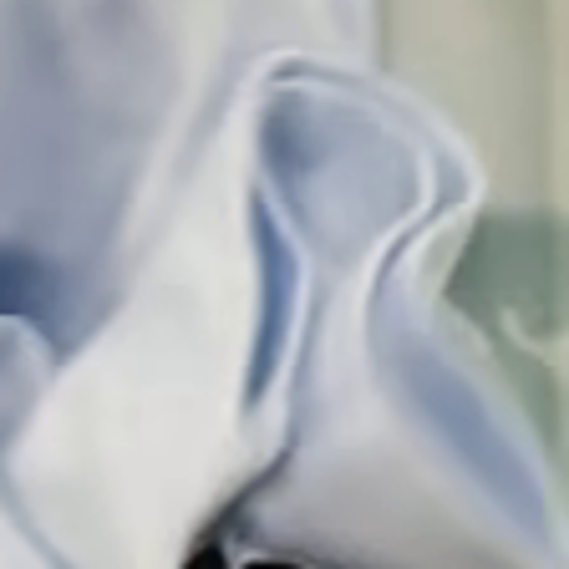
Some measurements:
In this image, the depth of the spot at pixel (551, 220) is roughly 19 centimeters.
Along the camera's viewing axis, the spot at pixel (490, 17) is 19 centimeters out.
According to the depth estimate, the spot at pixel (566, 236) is 19 centimeters from the camera.
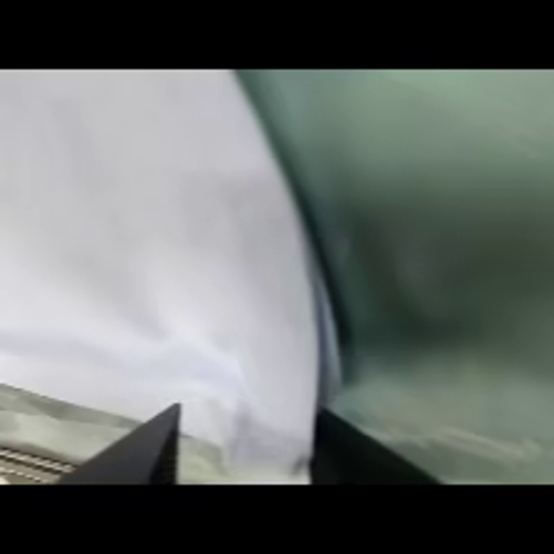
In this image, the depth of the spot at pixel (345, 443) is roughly 16 centimeters.
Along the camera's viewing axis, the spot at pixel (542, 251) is 11 centimeters out.
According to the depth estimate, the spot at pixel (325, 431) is 17 centimeters from the camera.
